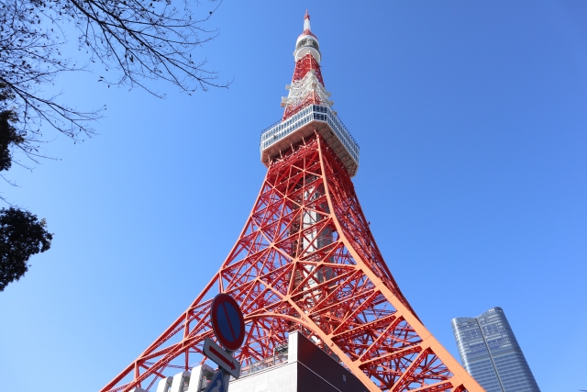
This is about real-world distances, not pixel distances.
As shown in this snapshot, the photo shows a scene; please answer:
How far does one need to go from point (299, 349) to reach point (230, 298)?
8.03 meters

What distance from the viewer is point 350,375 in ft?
43.8

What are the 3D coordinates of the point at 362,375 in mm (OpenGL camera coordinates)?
(1940, -5037, -12070)

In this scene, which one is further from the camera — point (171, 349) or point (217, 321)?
point (171, 349)

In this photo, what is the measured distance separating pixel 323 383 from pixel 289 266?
6.67 m

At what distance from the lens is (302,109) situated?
89.9 ft

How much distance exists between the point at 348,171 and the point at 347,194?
298cm

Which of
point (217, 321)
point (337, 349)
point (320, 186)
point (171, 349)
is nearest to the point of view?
point (217, 321)

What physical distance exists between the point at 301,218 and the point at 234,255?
12.4 feet

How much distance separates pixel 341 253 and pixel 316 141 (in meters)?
7.96

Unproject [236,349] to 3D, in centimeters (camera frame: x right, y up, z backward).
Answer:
(-54, -144, -405)

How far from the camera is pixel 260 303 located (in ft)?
58.3

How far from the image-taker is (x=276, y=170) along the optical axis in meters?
25.7

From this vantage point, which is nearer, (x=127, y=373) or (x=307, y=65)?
(x=127, y=373)

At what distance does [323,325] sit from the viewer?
1548 cm

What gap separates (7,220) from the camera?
689 cm

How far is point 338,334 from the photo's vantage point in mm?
13781

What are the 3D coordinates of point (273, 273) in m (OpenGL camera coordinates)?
(-0.85, -3.33, -18.64)

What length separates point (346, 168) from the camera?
2758cm

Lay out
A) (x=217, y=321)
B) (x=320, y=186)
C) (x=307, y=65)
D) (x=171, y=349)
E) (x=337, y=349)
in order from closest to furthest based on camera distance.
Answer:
(x=217, y=321), (x=337, y=349), (x=171, y=349), (x=320, y=186), (x=307, y=65)

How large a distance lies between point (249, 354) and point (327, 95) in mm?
19236

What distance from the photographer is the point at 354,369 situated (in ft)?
40.5

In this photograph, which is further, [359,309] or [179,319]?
[179,319]
